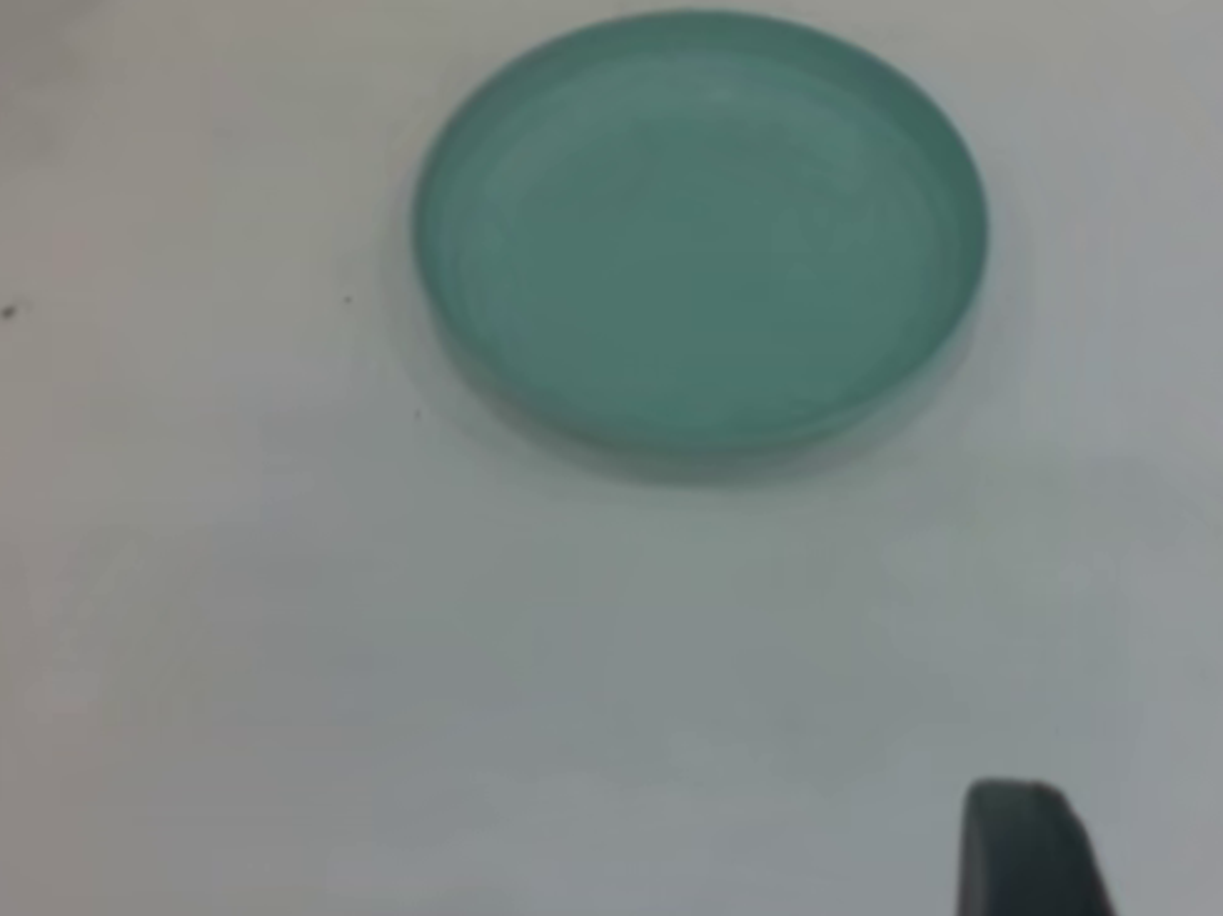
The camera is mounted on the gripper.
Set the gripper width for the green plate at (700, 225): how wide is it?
0.20 metres.
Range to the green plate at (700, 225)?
0.55 metres.
